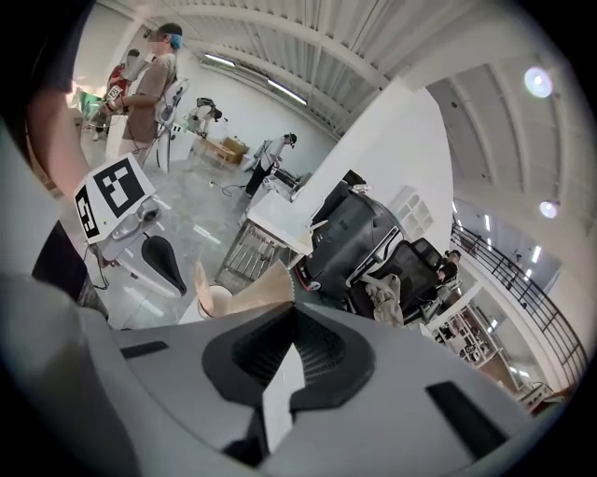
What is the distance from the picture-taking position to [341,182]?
1694 mm

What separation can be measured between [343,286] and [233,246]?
44.81 inches

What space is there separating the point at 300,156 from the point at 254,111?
2184 mm

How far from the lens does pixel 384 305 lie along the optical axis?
940 millimetres

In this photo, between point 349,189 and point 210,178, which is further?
point 210,178

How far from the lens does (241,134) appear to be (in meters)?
3.885

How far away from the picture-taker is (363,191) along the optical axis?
1.261 meters

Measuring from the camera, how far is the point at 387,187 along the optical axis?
7.257 feet

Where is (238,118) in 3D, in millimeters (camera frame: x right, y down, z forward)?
(-1885, -3783, 3656)

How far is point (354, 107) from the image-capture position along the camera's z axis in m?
2.304

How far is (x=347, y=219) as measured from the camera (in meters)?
1.249

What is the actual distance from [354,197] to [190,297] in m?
1.722

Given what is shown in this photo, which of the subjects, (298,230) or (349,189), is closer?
(298,230)

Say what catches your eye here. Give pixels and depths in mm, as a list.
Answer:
- cup (215, 301): 268 mm

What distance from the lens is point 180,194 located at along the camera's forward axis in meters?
1.602

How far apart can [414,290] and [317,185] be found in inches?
54.81

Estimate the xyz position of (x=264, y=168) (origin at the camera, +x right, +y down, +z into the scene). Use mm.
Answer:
(-598, -1255, 2496)

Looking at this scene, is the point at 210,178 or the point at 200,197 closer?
the point at 200,197
